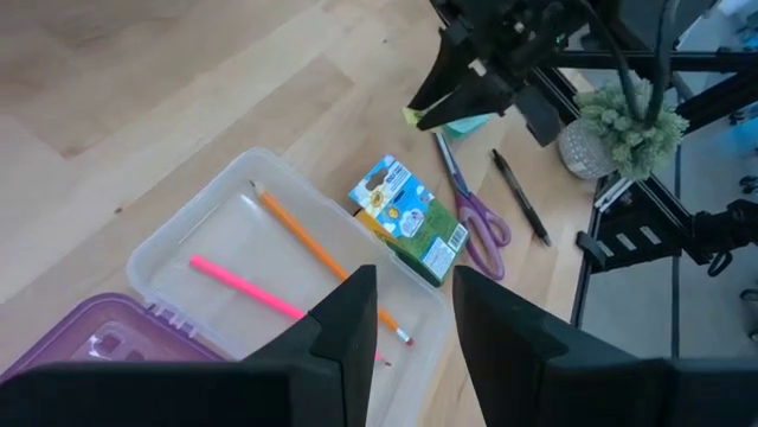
Is the orange pencil at (320, 256) on the gripper's right or left side? left
Is the pink pencil at (256, 291) on the gripper's right or left side? left
In gripper-forward terms, how far away is the orange pencil at (320, 256) from the tips? [centimetres] Number only. 19.0
What is the depth value of the pink pencil at (256, 291)? [centimetres] Number only. 27.8
on the wrist cam picture how far up or down is the pink pencil at (256, 291) from where the fingers aim
[centimetres] Number only. Positive means up. -9.0
